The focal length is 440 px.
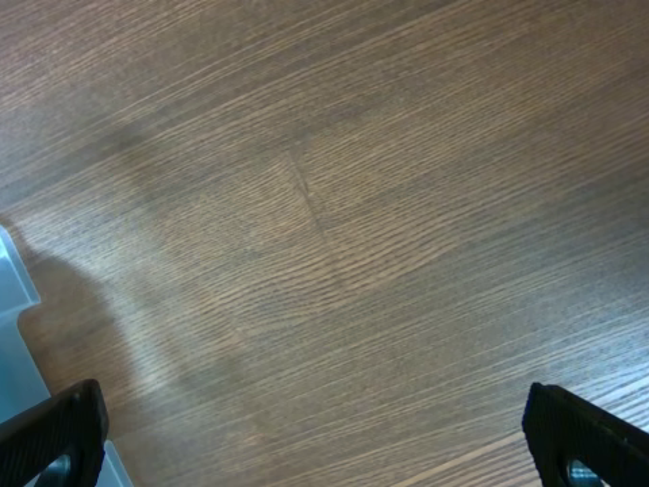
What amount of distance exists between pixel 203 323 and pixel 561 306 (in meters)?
0.227

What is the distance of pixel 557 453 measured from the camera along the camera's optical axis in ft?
0.273

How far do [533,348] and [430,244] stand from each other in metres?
0.091

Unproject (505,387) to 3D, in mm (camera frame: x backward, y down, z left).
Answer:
(-274, 90, -113)

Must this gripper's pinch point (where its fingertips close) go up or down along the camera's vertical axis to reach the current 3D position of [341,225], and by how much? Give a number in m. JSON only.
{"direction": "up", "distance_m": 0.046}

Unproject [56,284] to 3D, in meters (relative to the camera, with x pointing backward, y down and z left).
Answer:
(-0.292, 0.028, 0.179)

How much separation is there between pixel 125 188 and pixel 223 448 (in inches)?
7.16

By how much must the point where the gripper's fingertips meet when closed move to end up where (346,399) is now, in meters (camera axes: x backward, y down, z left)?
(-0.185, 0.065, -0.014)

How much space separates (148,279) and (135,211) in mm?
45

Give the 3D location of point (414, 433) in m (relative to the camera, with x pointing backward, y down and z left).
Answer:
(-0.278, 0.121, -0.057)

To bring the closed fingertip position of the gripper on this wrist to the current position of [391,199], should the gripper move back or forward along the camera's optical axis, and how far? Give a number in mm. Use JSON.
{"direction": "forward", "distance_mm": 182}

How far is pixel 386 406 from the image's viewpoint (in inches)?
10.98

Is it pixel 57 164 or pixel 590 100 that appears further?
pixel 57 164

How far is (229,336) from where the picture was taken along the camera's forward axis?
28.5cm

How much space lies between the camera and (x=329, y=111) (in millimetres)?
279

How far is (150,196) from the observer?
28.7 cm

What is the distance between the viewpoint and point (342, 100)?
0.278 metres

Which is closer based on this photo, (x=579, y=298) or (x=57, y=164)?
(x=579, y=298)

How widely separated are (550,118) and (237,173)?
20.0 cm

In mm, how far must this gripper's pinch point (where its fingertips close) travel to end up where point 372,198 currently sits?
196

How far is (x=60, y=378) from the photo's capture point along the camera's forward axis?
292 mm

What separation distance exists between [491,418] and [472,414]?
12 millimetres

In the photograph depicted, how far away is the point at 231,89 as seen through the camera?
28.2 cm

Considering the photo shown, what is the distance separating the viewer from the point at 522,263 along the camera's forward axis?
0.893ft
